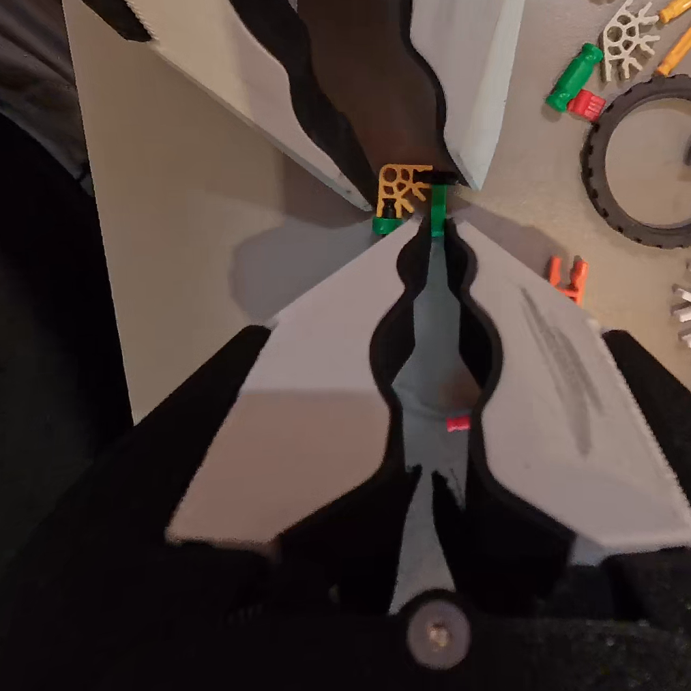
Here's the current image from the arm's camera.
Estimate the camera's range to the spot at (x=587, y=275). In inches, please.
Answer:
5.6
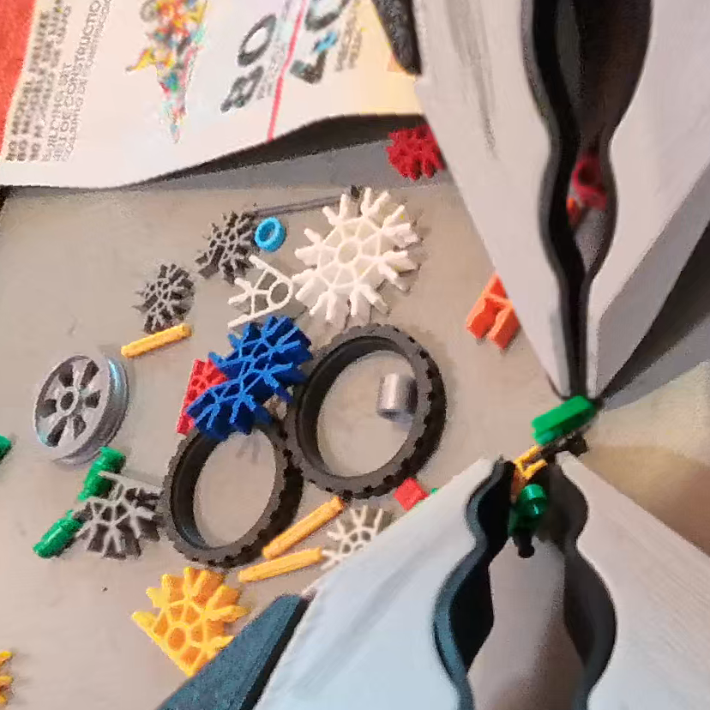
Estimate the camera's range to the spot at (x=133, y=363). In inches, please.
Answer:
9.8
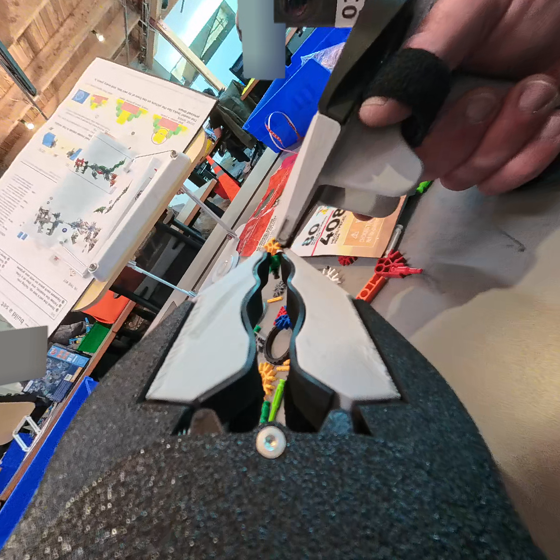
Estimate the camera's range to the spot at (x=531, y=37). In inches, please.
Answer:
4.2
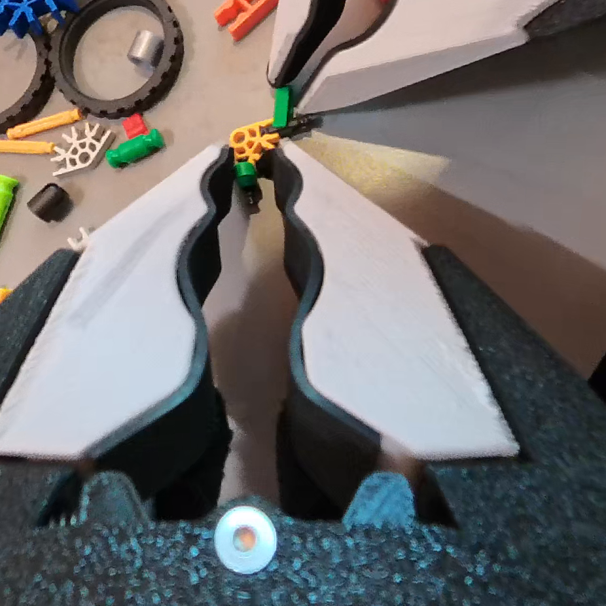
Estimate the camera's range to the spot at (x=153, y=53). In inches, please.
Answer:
5.7
